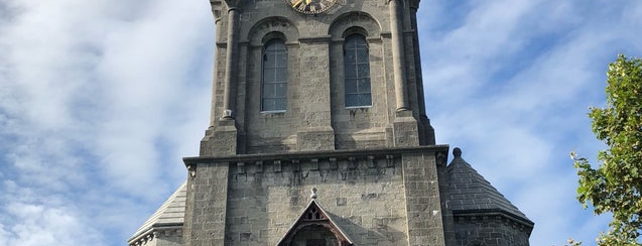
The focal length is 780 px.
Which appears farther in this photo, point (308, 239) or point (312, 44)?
point (312, 44)

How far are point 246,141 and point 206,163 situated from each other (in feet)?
5.81

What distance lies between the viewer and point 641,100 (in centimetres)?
1991

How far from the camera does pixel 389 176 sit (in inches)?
1015

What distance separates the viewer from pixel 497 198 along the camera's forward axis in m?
29.5

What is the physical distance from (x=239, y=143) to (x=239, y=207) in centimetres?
254

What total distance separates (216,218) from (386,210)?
18.1 feet

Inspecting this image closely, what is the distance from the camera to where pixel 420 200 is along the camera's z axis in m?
25.0

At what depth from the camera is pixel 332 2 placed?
99.7 feet

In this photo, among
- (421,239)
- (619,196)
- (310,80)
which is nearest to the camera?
(619,196)

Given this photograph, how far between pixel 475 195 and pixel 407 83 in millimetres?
4945

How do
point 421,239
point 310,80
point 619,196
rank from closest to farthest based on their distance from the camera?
1. point 619,196
2. point 421,239
3. point 310,80

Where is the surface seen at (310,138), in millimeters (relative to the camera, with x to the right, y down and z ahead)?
(-349, 539, 27043)

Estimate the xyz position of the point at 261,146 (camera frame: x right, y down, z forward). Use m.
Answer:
(-2.08, 0.83, 27.32)

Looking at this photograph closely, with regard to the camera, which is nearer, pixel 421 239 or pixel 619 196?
pixel 619 196

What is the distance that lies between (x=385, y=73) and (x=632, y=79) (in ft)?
33.1

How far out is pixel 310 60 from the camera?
1148 inches

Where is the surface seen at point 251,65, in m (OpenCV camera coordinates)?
(-2.62, -2.18, 29.48)

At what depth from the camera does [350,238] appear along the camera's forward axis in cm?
2463

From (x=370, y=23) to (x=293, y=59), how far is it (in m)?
3.32

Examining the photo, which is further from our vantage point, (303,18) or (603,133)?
(303,18)

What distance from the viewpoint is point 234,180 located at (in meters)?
26.2

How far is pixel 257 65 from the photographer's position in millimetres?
29464
